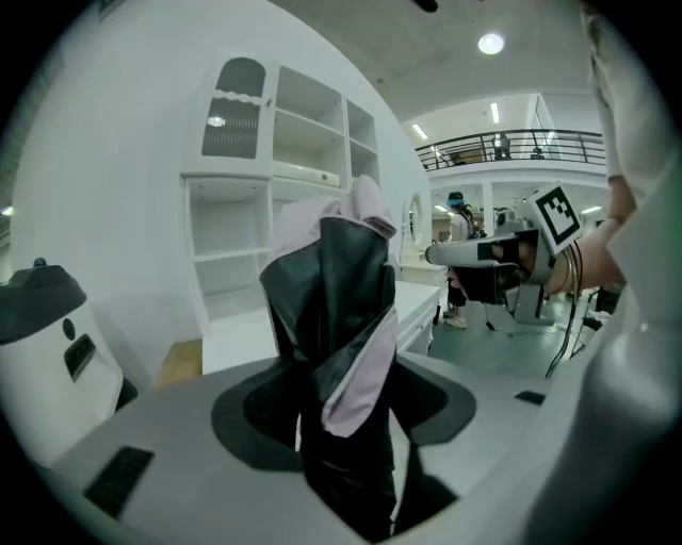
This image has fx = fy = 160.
- Along the viewing direction, how far away is point (286, 296)? Round it.
- Roughly 8 centimeters.
- Depth reading at point (468, 253)? Round it.
- It's roughly 15 centimeters from the lens.
- Depth reading at point (360, 300)? Round it.
- Estimated at 8 centimeters.
- Need depth of point (427, 152) from the camera. Round it.
- Estimated at 353 centimeters.
- Compute the depth of point (407, 142) in camera coordinates. Round it.
- Maybe 162 centimeters.
- the depth at point (423, 213)? Round it.
- It's roughly 199 centimeters from the lens.
- From this vantage point, how far off is point (270, 205)? Round it.
- Roughly 51 centimeters.
- What is the Euclidean distance between point (360, 300) and point (423, 213)? Round it.
- Looks like 236 centimeters.
